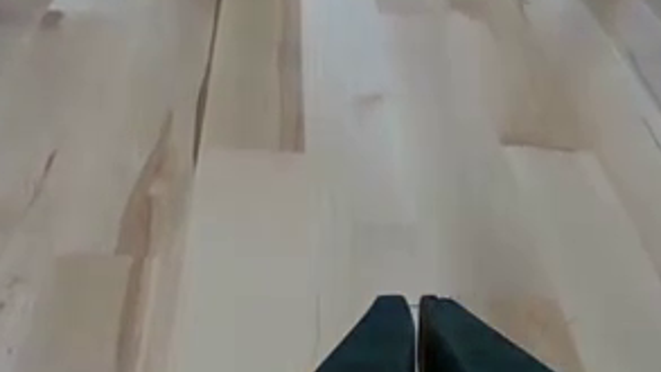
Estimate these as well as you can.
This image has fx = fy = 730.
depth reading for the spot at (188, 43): 0.366 metres
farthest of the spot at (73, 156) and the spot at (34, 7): the spot at (34, 7)
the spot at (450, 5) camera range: 0.431 metres
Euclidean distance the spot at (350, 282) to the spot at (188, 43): 0.173 metres
